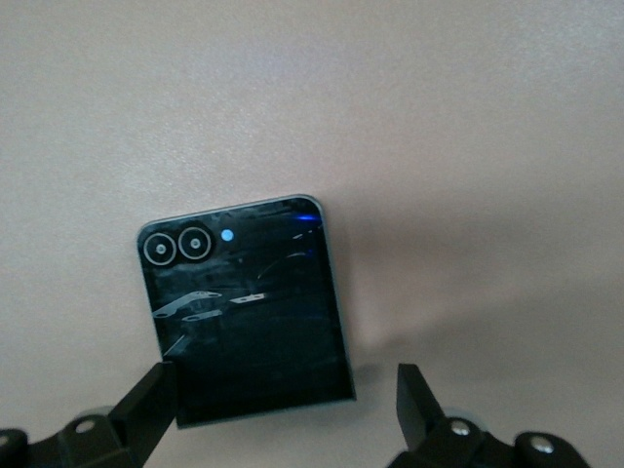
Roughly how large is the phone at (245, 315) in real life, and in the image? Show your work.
Real span ≈ 8.2 cm
Opposite edges: (226, 208), (263, 412)
Span in pixels = √((263 - 226)² + (412 - 208)²) = 207 px
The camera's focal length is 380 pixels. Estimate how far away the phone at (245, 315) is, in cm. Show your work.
Distance = focal length · real span / span in pixels = 380 · 8.2 / 207 = 15.1 cm
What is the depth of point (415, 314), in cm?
15.4
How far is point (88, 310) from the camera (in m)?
0.156
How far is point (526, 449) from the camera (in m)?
0.095
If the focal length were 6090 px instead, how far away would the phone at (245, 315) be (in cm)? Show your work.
Distance = focal length · real span / span in pixels = 6090 · 8.2 / 207 = 241.2 cm
